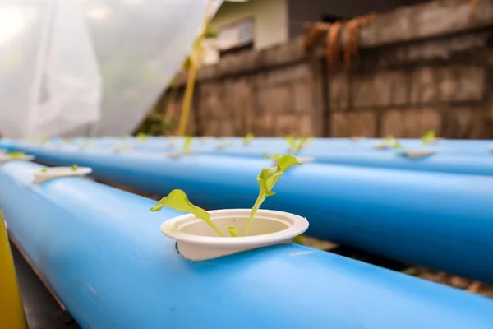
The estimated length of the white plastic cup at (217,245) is 5.5 centimetres.
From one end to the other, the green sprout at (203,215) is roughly 6.2 centimetres.
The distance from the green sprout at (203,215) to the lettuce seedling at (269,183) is 2.9 centimetres.
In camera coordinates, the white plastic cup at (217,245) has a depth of 22.7 centimetres.
